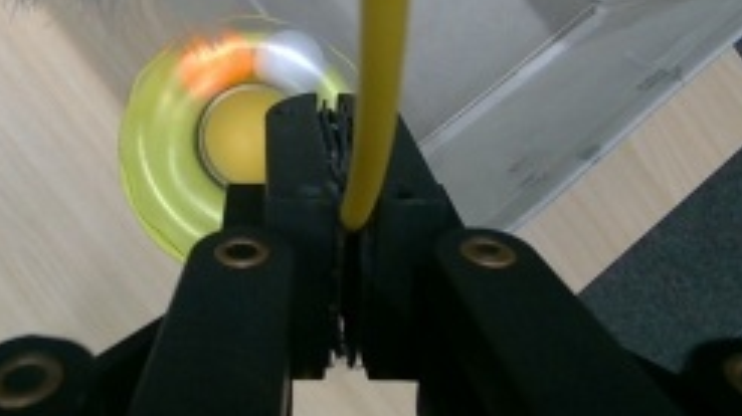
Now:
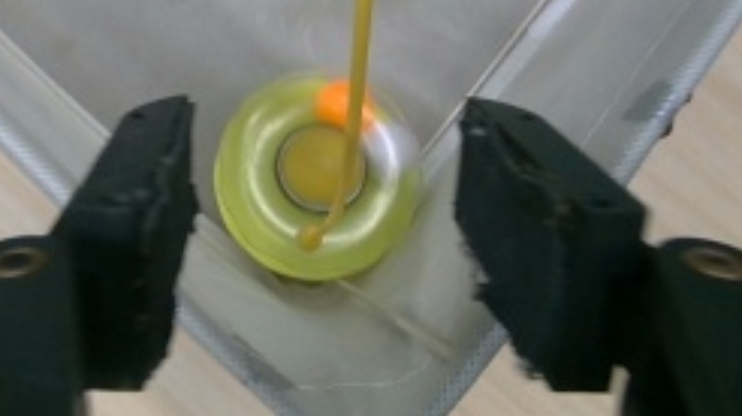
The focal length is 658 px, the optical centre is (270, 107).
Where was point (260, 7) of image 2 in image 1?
[355, 11]
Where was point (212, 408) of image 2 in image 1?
hidden
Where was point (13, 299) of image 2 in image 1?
on the gripper
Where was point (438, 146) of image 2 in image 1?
[444, 130]
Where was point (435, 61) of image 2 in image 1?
[456, 76]
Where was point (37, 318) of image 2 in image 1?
on the gripper
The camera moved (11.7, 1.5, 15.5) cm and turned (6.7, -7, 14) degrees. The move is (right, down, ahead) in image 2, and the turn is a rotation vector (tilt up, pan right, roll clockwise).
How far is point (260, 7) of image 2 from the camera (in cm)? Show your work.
Same point in image 1: (355, 11)
Lens distortion: small
Corrected for the turn = (355, 11) rotated by (-6.7, 7, -14) degrees = (419, 59)
Parallax in x = 419 - 260 = 159 px
Pixels from centre = 419 - 270 = 149 px
Depth = (focal length * move right - pixels from centre * move ahead) / parallax = (658 * 11.7 - 149 * 15.5) / 159 = (7698.6 - 2309.5) / 159 = 5389.1 / 159 = 33.9 cm
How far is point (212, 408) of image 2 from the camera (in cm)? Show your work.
Same point in image 1: hidden, so can't triangulate
Estimated depth ≈ 30.9 cm
